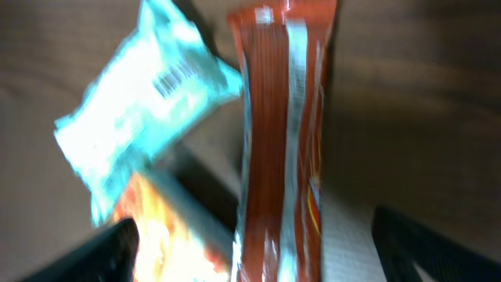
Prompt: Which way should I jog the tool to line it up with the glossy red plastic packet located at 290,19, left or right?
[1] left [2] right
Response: [2]

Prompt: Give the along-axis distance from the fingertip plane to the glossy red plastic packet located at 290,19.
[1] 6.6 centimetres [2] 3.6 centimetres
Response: [1]

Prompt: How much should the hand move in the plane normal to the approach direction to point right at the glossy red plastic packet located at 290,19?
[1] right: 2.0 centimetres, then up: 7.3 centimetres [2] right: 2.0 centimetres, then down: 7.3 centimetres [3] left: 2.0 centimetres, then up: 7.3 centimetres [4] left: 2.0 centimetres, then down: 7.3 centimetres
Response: [1]

